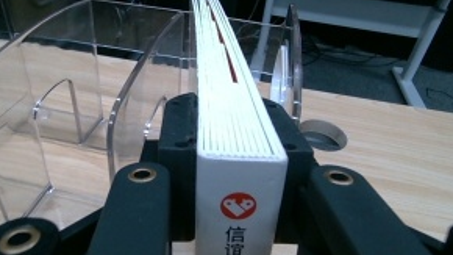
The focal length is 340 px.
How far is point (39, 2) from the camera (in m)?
0.28
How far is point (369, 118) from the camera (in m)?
0.38
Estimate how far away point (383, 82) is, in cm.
176.6
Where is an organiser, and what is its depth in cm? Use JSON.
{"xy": [22, 80], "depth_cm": 21.3}
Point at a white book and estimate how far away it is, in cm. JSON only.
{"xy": [241, 154], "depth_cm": 7.1}
